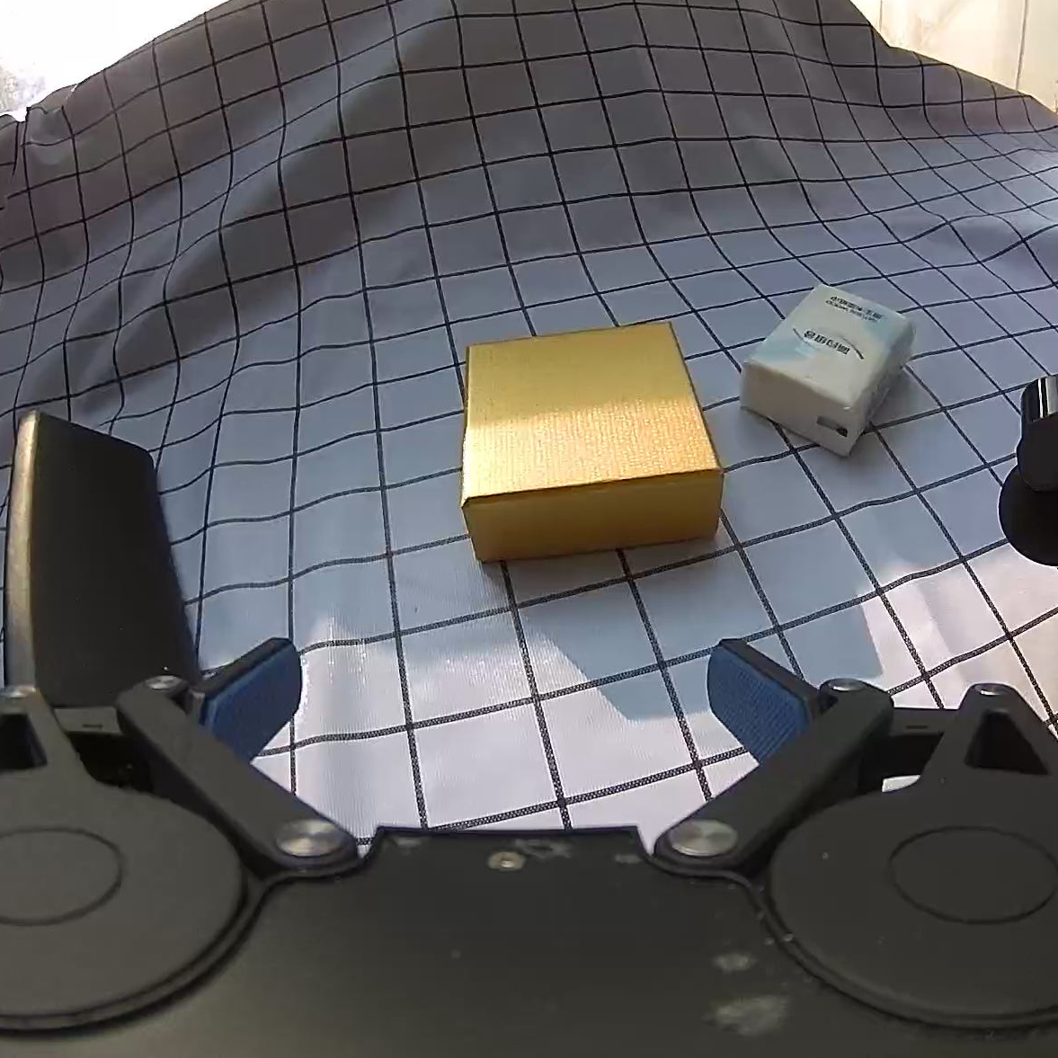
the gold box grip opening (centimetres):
8.2
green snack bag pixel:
Not found
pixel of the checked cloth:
(404, 250)
